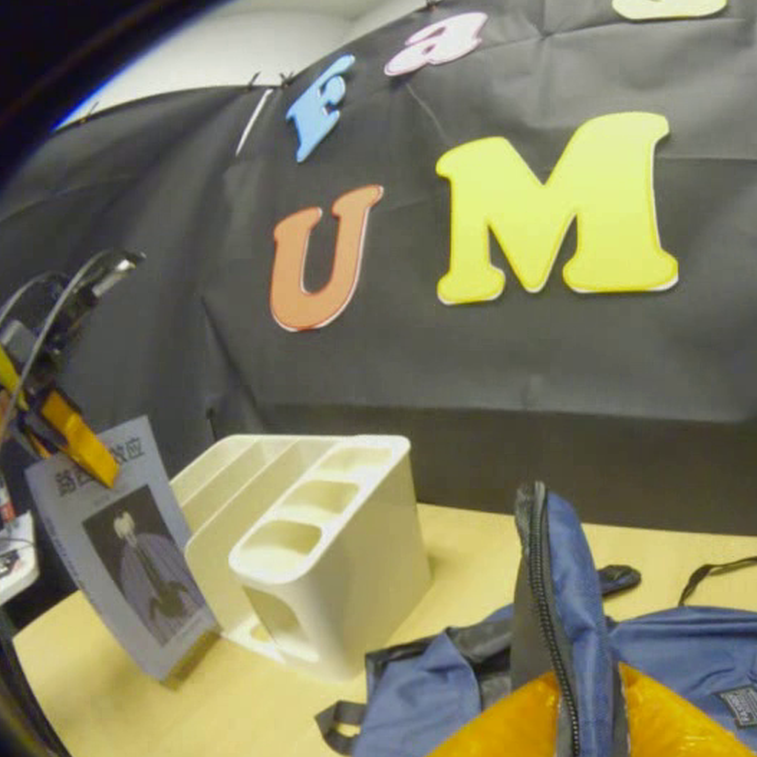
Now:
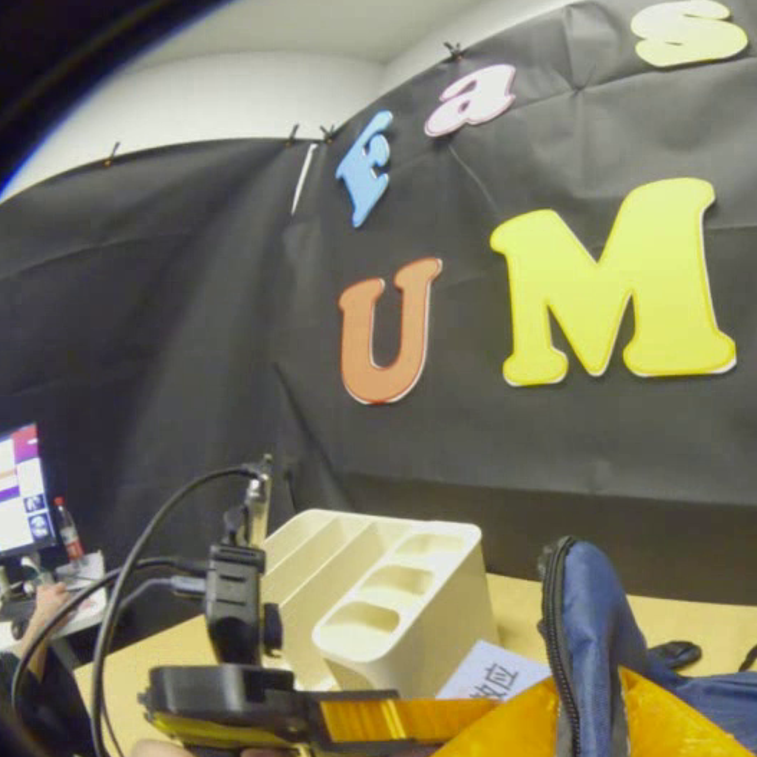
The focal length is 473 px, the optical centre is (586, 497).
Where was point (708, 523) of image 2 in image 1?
[643, 441]
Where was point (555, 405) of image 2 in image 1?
[489, 322]
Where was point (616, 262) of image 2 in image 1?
[563, 184]
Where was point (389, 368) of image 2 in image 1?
[319, 294]
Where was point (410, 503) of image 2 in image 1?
[333, 422]
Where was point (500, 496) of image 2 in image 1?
[427, 413]
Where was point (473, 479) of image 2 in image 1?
[399, 398]
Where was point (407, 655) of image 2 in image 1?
[327, 576]
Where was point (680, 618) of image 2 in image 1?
[615, 540]
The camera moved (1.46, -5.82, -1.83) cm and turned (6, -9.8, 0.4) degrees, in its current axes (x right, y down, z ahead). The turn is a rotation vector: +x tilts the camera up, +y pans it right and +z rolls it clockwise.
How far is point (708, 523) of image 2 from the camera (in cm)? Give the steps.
In image 1: (643, 441)
Lens distortion: too large to triangulate
Depth by eye ≈ 59.4 cm
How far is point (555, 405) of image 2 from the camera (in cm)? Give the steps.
In image 1: (489, 322)
Lens distortion: too large to triangulate
Depth by eye ≈ 66.0 cm
